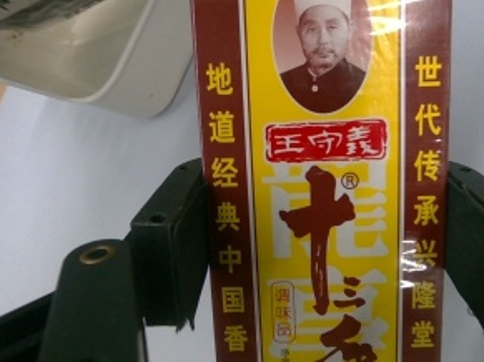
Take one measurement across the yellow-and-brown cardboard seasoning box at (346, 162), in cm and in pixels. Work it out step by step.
Physical span ≈ 5.2 cm
Edges: (203, 162), (446, 162)
Span in pixels = 446 − 203 = 243 px
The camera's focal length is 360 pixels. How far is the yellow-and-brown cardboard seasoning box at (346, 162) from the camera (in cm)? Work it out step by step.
Depth = focal length × physical span / span in pixels = 360 × 5.2 / 243 = 7.7 cm
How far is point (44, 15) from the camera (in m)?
0.207
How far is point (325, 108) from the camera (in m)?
0.075
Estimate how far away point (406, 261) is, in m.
0.080
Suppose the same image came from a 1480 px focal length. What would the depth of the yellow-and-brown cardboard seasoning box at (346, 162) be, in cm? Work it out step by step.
Depth = focal length × physical span / span in pixels = 1480 × 5.2 / 243 = 31.7 cm
